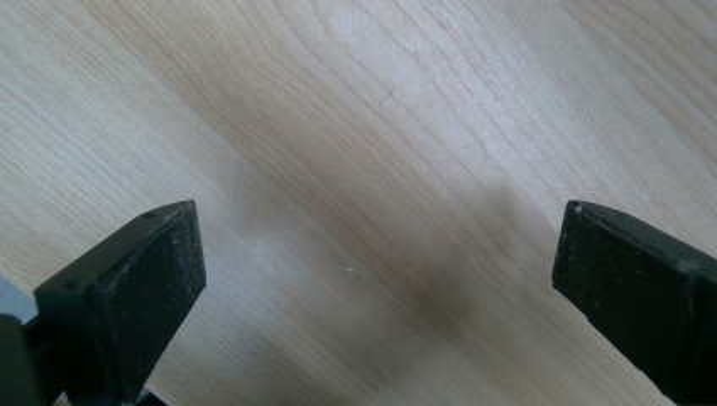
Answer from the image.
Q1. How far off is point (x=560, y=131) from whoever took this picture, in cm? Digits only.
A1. 10.4

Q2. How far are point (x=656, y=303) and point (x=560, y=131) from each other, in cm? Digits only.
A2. 5.5

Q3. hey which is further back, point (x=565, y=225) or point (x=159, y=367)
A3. point (x=159, y=367)

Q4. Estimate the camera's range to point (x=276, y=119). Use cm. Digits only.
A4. 10.4

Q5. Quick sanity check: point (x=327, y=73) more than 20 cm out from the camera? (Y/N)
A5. N

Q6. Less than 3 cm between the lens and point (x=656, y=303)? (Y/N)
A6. N

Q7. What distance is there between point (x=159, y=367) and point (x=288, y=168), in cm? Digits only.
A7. 7.7

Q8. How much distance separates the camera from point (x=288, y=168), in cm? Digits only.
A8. 10.6

